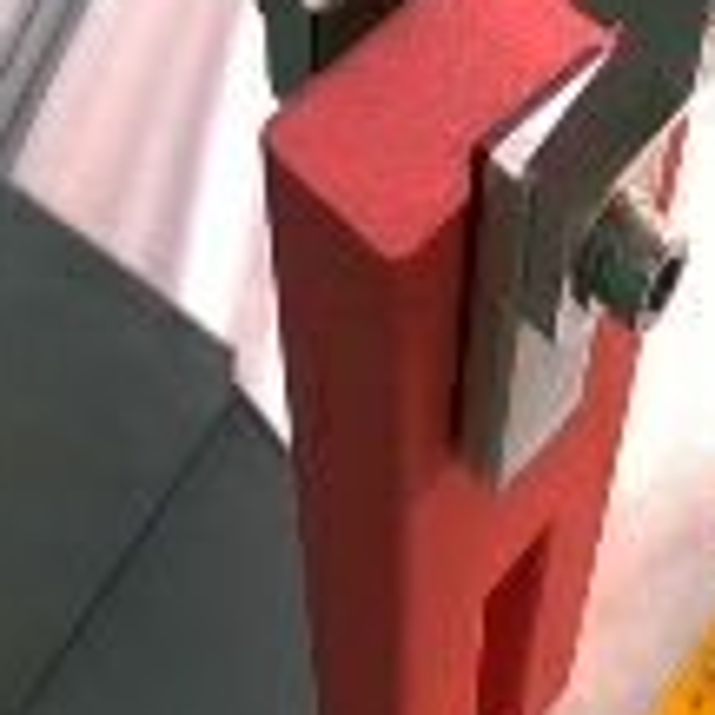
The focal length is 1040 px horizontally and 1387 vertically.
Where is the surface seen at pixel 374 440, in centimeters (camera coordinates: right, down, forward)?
(0.2, 0.9, 14.1)

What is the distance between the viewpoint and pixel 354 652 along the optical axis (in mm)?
179

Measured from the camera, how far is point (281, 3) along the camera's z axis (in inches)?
5.52

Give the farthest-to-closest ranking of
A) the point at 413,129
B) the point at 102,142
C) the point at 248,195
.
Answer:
the point at 102,142, the point at 248,195, the point at 413,129

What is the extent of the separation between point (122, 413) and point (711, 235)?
1.213 ft

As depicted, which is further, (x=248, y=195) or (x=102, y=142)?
(x=102, y=142)

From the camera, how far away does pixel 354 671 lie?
0.183 metres

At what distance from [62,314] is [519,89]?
45.7 cm

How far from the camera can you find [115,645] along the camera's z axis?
533 millimetres

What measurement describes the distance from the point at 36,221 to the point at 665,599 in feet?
1.242

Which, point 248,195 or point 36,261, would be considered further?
point 248,195

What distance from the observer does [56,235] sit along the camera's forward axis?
561mm

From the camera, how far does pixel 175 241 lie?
2.910ft

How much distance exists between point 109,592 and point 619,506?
0.296 m

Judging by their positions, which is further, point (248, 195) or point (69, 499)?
point (248, 195)

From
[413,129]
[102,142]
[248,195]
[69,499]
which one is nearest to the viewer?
[413,129]

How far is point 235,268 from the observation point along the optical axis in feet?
2.777

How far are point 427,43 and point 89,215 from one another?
2.796 feet

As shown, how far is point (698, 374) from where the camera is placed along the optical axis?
2.022 feet

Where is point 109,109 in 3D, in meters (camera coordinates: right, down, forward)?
(-0.225, -0.166, 0.973)

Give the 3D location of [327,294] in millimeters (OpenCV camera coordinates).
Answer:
(-4, -6, 133)

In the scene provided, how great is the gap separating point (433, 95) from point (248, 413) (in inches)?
21.01

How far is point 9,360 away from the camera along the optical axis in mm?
523
